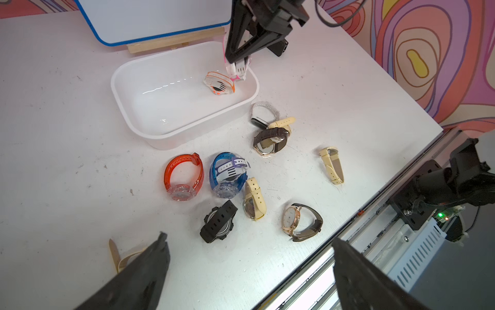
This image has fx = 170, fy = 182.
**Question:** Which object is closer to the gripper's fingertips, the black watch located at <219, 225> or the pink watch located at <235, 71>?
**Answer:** black watch

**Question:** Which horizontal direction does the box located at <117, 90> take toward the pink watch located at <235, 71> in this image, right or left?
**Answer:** right

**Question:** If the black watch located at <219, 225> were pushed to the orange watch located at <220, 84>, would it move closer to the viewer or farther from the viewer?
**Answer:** farther

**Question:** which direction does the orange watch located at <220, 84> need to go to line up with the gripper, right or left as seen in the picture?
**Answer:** right

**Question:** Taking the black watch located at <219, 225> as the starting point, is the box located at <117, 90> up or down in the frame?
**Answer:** up

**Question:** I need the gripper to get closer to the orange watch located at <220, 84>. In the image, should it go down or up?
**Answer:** up

